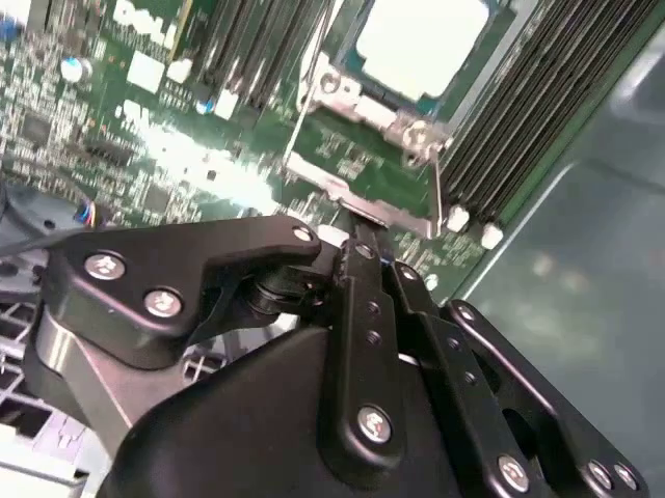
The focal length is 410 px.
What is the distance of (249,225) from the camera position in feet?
0.350

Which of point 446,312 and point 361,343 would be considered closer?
point 361,343

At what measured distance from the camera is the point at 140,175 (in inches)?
7.73

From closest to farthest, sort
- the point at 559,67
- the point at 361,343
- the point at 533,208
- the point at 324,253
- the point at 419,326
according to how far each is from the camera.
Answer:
the point at 361,343
the point at 419,326
the point at 324,253
the point at 559,67
the point at 533,208

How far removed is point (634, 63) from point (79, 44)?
24.5 cm

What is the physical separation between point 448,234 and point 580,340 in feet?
0.329

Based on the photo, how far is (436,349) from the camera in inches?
3.56

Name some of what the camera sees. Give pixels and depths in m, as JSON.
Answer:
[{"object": "motherboard socket", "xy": [329, 83], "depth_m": 0.182}]

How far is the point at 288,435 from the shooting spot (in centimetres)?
6.1

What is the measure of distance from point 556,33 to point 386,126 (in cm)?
8.3

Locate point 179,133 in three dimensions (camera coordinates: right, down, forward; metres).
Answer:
(-0.069, -0.052, 0.187)

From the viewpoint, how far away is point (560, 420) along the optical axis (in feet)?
0.300

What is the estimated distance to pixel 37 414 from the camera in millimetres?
162

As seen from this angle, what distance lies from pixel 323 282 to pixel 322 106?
0.105 m

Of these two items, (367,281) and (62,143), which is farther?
(62,143)

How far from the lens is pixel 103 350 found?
2.54 inches

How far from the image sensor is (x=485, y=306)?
0.220 meters

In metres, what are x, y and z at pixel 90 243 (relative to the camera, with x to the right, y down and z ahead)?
(-0.042, -0.001, 0.071)
